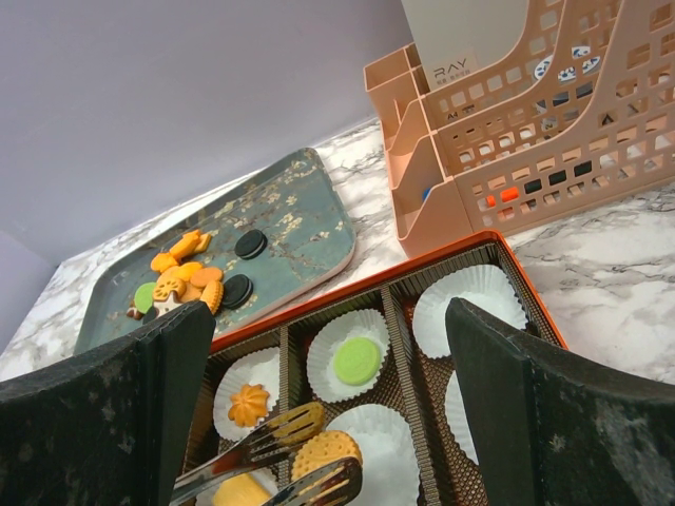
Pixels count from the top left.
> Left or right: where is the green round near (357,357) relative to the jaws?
Right
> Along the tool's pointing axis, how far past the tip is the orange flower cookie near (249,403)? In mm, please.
65 mm
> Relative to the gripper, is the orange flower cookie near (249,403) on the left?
Yes
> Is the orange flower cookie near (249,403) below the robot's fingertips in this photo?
Yes
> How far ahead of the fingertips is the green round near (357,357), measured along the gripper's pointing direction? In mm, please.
90 mm
